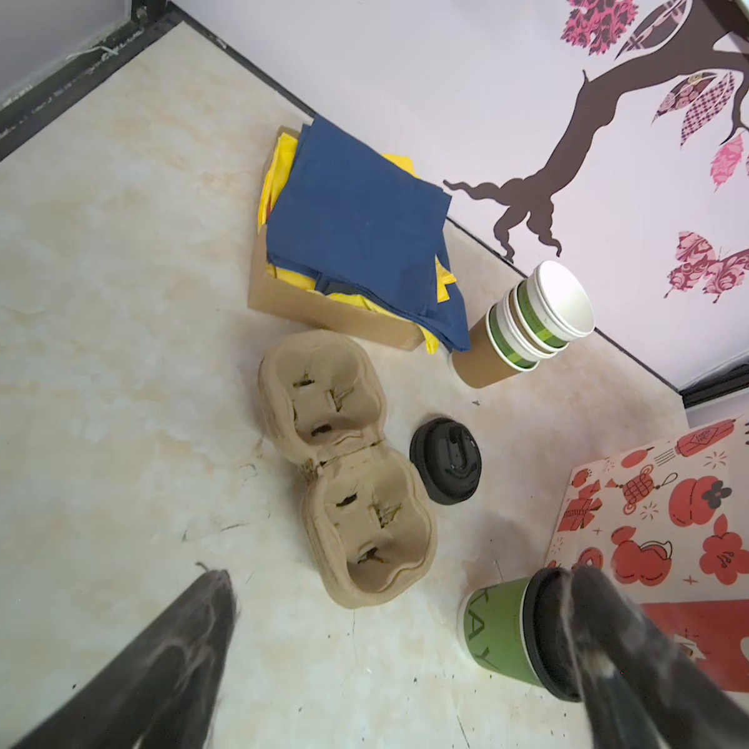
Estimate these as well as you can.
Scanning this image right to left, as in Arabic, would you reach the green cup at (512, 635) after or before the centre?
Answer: before
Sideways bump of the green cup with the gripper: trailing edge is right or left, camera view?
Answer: left
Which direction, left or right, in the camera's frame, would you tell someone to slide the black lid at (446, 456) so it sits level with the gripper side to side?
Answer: left
